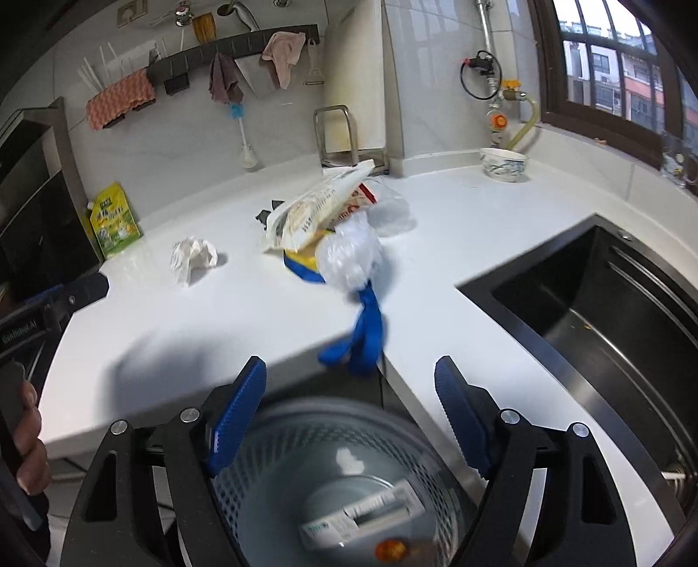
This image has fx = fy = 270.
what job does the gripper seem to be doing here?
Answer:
It seems to be clearing rubbish off the kitchen counter into a bin.
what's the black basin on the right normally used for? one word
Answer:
Washing
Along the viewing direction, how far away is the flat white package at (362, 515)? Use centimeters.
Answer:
26.3
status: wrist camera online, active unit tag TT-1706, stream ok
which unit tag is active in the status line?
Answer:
The active unit tag is TT-1706.
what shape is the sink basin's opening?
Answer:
The sink basin's opening is rectangular.
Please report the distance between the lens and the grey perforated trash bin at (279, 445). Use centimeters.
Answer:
26.4
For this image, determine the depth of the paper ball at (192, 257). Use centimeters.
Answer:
30.1
